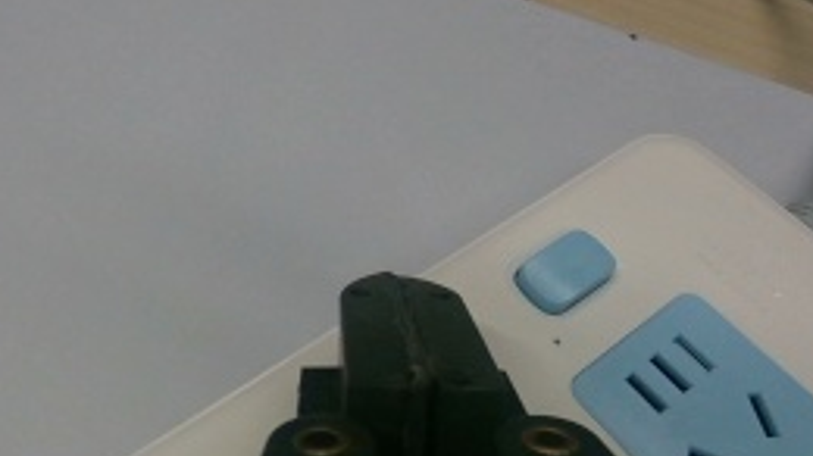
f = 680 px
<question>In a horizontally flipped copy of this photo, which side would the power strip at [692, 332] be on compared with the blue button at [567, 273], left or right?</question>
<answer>left</answer>
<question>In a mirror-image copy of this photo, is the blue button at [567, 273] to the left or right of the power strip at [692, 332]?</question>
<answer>right</answer>
